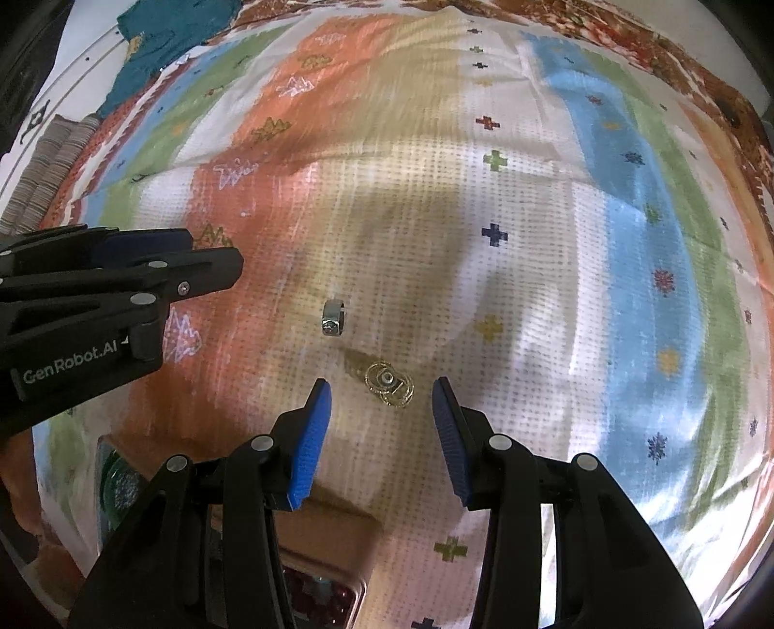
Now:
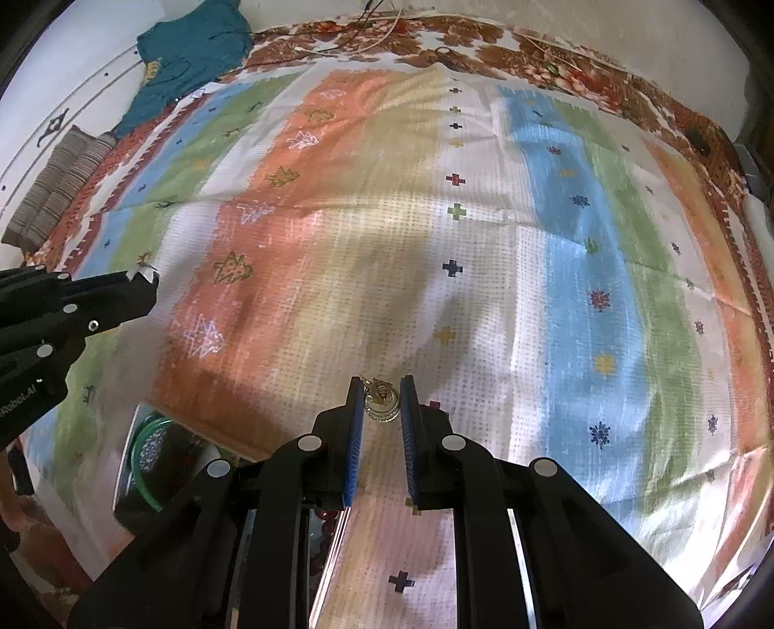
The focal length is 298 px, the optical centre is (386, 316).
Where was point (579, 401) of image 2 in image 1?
[641, 408]
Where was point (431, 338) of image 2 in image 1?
[470, 332]
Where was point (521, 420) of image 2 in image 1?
[580, 440]
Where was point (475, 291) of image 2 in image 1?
[525, 266]
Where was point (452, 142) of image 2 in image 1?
[478, 82]
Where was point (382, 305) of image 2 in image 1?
[402, 286]
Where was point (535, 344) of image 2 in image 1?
[598, 338]
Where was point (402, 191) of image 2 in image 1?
[422, 135]
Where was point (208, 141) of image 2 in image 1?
[189, 103]
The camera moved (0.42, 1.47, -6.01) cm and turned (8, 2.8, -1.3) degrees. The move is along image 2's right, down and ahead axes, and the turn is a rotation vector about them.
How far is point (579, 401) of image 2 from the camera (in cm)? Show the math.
Match in image 1: (641, 408)
Lens distortion: too large to triangulate
Estimated depth ≈ 18.6 cm
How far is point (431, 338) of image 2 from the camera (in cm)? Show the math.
Match in image 1: (470, 332)
Lens distortion: small
Without the rotation = (470, 332) rotated by (-8, -2.8, 1.3) degrees = (455, 376)
Parallax in y = 376 − 338 = 38 px
Pixels from centre = 376 − 316 = 60 px
Depth = (focal length × move down − pixels from centre × move ahead) ÷ parallax = (298 × 1.47 − 60 × (-6.01)) ÷ 38 = (438.06 − (-360.6)) ÷ 38 = 798.66 ÷ 38 = 21.0 cm
